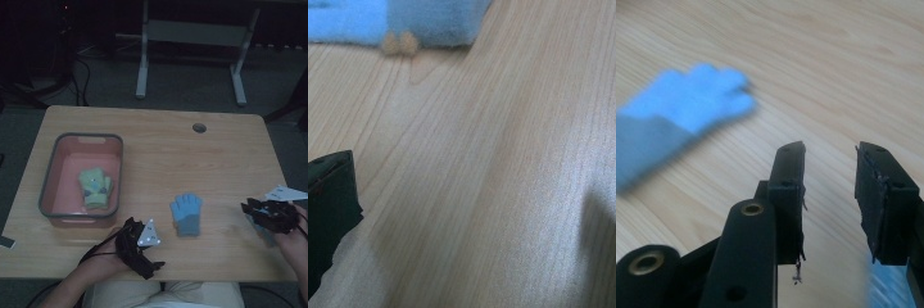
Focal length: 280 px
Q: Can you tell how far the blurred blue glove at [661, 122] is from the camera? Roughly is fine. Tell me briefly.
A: Close to 215 millimeters.
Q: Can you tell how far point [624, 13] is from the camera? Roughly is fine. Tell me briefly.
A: Close to 307 millimeters.
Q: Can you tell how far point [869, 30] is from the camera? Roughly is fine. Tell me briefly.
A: Close to 272 millimeters.
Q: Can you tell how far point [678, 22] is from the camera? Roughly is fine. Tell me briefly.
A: Close to 295 millimeters.
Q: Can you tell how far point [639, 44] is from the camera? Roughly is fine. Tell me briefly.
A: Close to 278 millimeters.
